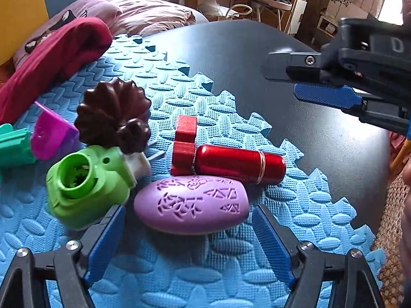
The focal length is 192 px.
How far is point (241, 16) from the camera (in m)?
0.898
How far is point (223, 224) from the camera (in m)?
0.108
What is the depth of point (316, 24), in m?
1.499
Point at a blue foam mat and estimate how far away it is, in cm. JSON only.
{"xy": [177, 288], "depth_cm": 10.4}
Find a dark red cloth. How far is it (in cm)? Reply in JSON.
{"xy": [34, 82], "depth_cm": 17.3}
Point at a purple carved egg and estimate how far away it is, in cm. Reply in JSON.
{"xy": [191, 205], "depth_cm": 10.8}
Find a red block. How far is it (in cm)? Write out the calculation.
Position in the image: (185, 140)
Edges: (175, 127), (196, 130)
Size in the image = √((196 - 175)² + (130 - 127)²) = 21 px
True size ≈ 1.5 cm
Distance = focal length · true size / size in the image = 192 · 1.5 / 21 = 13.7 cm
